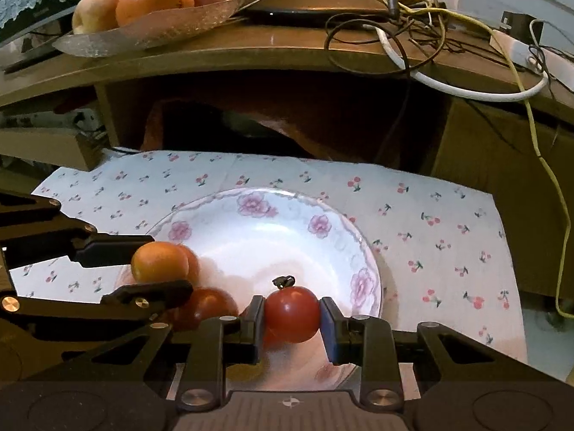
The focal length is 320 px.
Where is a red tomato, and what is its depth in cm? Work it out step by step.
Position in the image: (291, 309)
Edges: (276, 336), (309, 290)
Span in the image = √((309 − 276)² + (336 − 290)²) = 57 px
True span ≈ 2.7 cm
Depth = focal length × true span ÷ span in the image = 320 × 2.7 ÷ 57 = 15.2 cm
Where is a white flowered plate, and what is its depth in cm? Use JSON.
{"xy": [248, 237], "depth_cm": 25.4}
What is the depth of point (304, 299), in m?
0.142
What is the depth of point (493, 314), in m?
0.199
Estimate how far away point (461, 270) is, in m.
0.229
